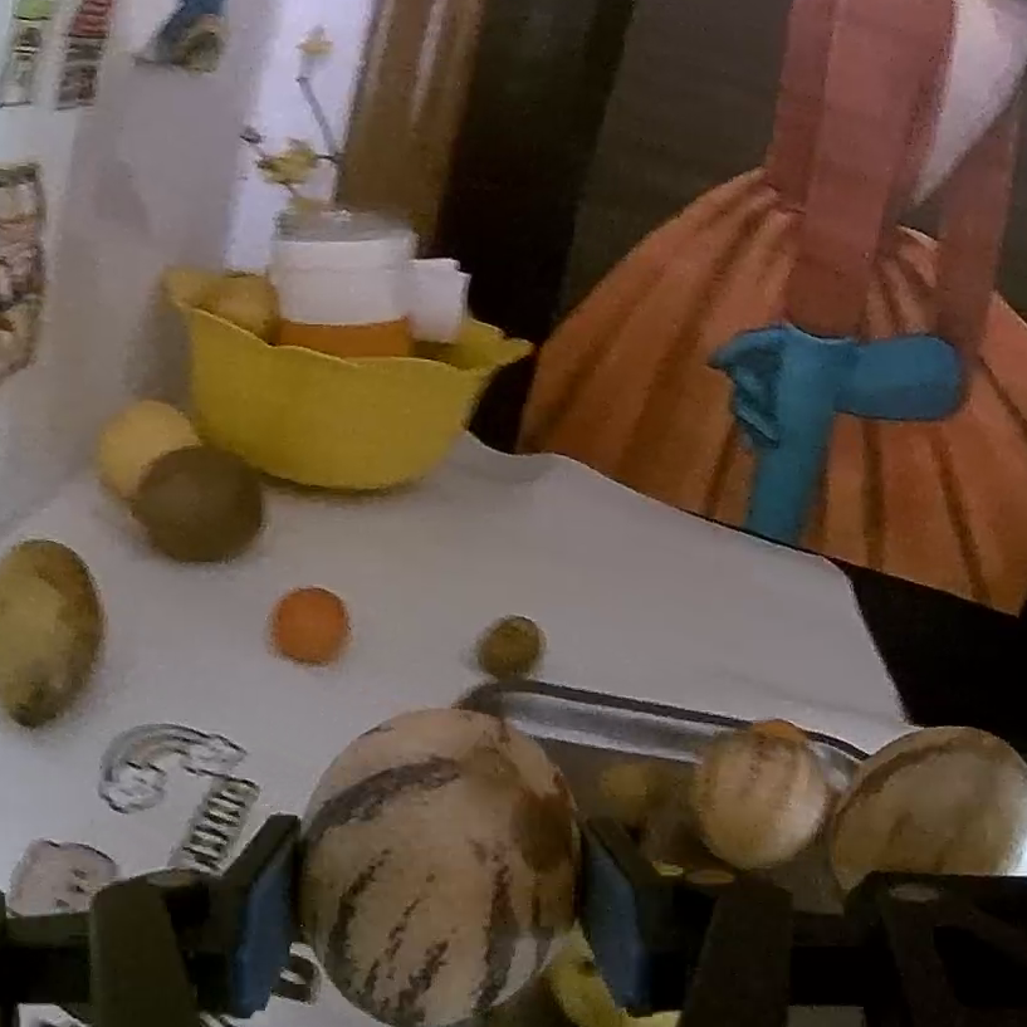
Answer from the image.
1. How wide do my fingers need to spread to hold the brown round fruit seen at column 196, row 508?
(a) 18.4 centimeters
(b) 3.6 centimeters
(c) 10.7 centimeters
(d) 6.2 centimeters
d
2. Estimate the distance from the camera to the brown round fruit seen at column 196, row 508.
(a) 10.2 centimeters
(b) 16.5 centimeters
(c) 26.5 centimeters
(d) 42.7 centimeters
d
